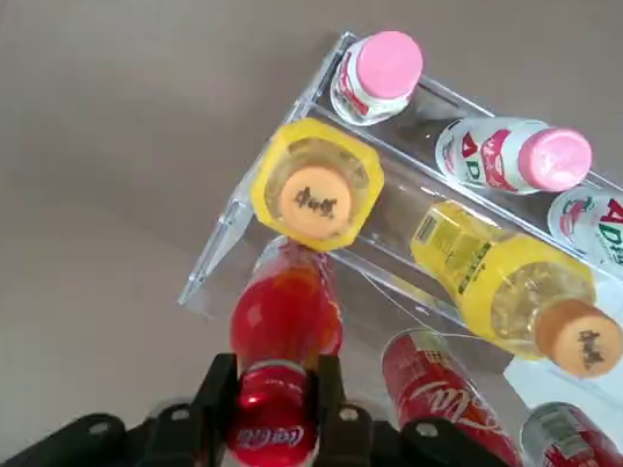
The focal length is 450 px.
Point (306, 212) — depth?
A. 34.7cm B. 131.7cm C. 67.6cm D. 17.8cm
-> D
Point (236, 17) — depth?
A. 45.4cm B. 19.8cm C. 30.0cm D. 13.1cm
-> A
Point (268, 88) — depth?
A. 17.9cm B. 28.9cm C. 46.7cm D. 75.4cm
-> C
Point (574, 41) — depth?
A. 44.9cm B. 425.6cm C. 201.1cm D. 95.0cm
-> A
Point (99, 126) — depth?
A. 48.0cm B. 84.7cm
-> A
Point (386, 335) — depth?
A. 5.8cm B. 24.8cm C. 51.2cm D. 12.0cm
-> C
